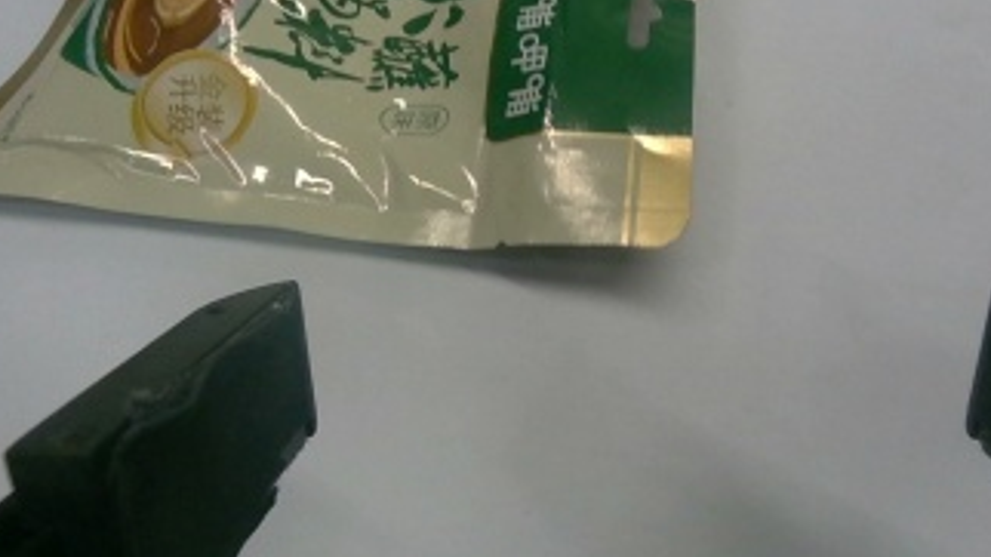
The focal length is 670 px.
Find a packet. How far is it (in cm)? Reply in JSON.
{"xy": [377, 69], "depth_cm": 17.7}
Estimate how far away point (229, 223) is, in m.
0.161
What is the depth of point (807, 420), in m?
0.149
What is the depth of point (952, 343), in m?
0.159
